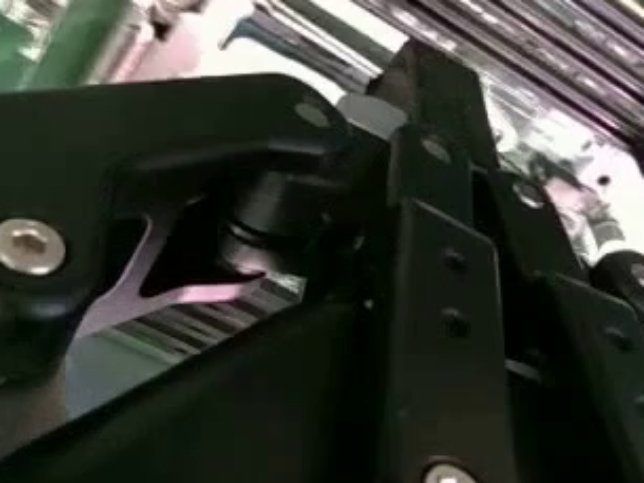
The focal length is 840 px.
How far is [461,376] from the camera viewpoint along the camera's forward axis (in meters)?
0.079

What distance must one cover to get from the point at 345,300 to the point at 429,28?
10.6 cm

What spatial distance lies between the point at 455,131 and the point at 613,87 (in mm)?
76

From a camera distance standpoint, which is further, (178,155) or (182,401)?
(178,155)

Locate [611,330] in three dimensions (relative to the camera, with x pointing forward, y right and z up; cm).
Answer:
(9.6, 3.3, -1.0)

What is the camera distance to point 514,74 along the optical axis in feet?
0.623

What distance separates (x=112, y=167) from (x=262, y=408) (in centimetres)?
3.1

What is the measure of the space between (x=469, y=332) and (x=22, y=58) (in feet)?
0.491

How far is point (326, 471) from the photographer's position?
74 millimetres

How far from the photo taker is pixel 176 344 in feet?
0.829

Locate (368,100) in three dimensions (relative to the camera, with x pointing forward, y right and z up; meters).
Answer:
(0.137, 0.008, 0.023)

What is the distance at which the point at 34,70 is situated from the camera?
0.651ft

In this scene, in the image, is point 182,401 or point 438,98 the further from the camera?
point 438,98

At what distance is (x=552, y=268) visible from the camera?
4.34 inches

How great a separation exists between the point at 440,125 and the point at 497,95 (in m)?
0.070

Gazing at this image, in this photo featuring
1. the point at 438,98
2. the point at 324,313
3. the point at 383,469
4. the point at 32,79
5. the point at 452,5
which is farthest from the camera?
the point at 32,79

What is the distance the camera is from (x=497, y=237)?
4.51 inches

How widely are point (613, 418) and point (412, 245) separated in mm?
27

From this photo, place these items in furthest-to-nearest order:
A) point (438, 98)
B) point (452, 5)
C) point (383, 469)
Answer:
point (452, 5) > point (438, 98) > point (383, 469)

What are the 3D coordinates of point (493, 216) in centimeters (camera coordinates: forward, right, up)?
(11.8, 2.4, 0.4)

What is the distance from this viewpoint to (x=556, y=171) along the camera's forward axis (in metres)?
0.209

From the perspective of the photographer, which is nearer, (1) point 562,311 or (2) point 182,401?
(2) point 182,401

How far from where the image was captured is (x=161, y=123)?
0.323 feet
